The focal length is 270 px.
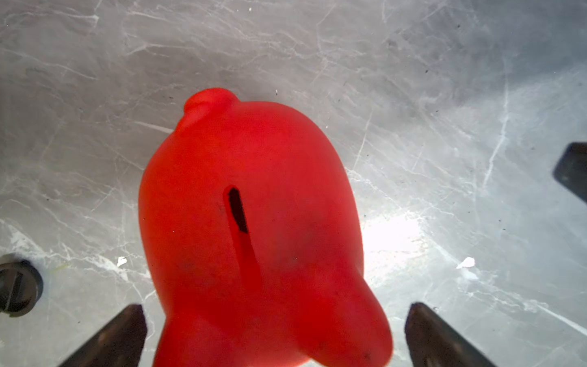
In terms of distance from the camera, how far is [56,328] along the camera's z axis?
0.628 feet

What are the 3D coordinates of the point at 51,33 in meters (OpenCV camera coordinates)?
(-0.157, -0.091, 0.162)

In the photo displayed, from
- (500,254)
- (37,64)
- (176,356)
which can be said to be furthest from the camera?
(500,254)

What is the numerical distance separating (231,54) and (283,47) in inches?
1.36

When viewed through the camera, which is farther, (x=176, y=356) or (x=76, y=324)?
(x=76, y=324)

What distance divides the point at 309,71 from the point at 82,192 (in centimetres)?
17.2

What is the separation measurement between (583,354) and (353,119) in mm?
250

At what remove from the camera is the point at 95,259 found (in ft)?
0.612

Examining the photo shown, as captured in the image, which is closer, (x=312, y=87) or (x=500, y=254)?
(x=312, y=87)

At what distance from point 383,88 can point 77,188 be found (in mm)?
219

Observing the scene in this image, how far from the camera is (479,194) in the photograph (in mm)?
206

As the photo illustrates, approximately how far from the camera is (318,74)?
182 mm

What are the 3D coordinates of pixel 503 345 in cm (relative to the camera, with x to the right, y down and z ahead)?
(15.9, 11.4, 22.6)

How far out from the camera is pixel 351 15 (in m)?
0.178

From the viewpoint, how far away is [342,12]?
6.98 inches

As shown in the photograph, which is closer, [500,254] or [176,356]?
[176,356]

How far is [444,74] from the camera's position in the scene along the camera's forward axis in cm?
19.0

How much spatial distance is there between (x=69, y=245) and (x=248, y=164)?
17.3 centimetres

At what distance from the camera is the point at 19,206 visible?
176 millimetres

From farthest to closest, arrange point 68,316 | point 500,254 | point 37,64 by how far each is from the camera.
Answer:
point 500,254, point 68,316, point 37,64

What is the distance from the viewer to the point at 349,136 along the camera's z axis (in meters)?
0.190

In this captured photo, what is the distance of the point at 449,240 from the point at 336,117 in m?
0.119

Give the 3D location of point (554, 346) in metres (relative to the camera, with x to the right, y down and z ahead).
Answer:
(0.200, 0.116, 0.230)
